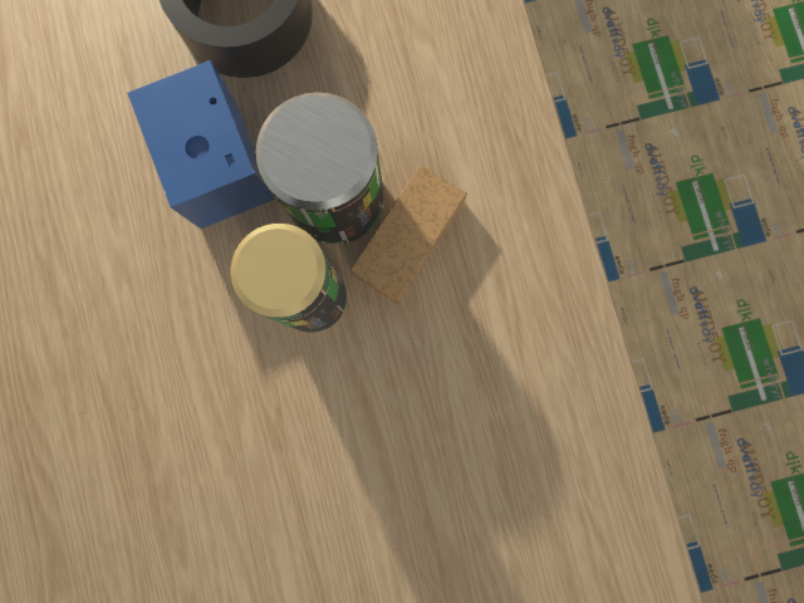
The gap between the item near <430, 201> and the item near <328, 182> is 0.007 m.
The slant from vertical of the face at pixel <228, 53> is 0°.
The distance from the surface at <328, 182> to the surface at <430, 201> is 0.107 m.
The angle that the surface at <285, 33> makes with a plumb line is 0°.
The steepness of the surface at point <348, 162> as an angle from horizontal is 0°.
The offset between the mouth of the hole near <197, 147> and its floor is 0.006 m.
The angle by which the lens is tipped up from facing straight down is 7°.
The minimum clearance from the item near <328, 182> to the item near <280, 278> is 0.016 m.
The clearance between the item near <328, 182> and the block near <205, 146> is 0.010 m.
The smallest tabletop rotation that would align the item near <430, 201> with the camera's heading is 37°.
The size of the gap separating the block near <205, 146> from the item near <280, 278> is 0.056 m.
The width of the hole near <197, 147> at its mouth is 0.017 m.
